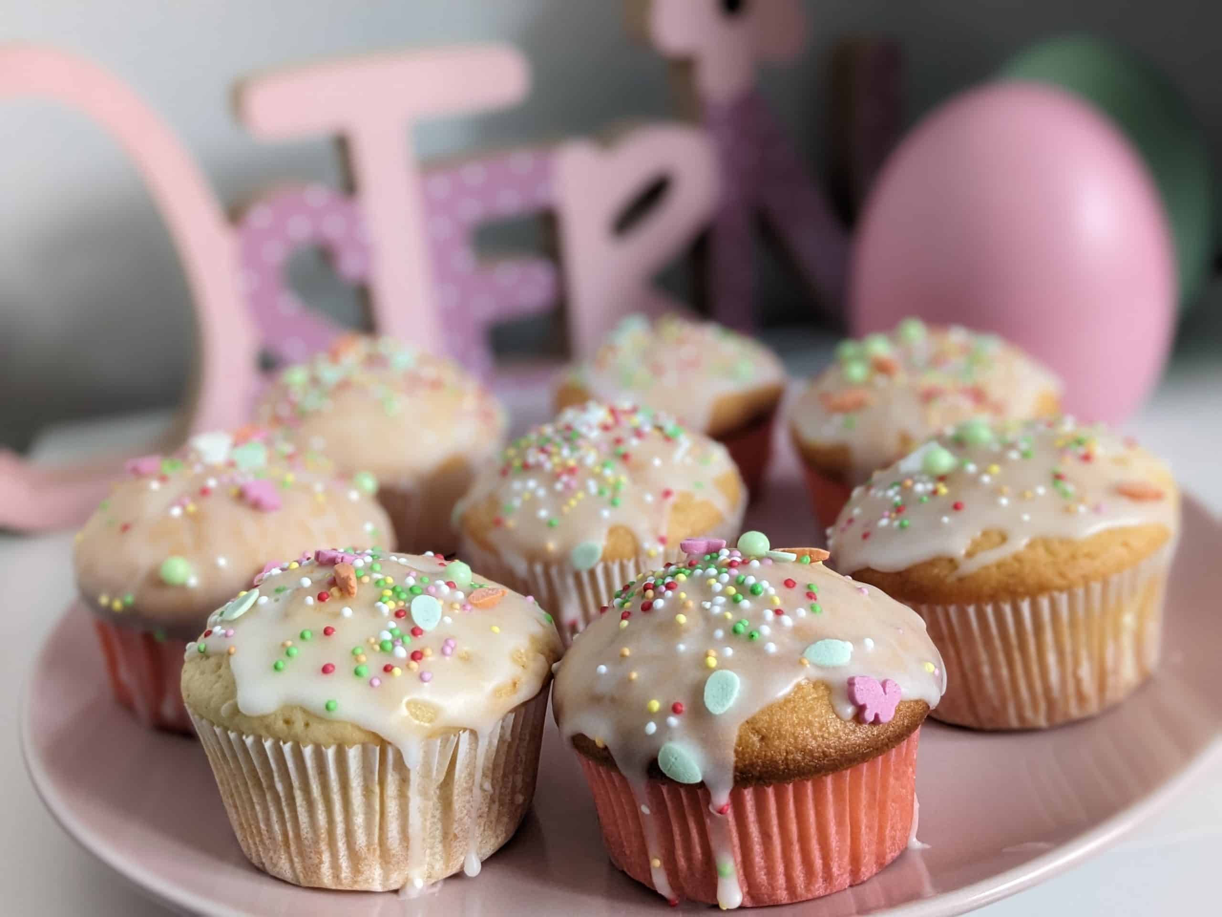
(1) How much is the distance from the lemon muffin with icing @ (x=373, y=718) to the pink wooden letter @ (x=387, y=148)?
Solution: Approximately 282 millimetres.
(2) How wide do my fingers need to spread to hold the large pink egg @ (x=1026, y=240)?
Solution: Roughly 98 millimetres.
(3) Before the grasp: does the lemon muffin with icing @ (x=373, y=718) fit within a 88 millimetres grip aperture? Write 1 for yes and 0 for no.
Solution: 1
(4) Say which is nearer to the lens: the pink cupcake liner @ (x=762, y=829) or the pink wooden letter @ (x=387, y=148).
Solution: The pink cupcake liner is nearer the lens.
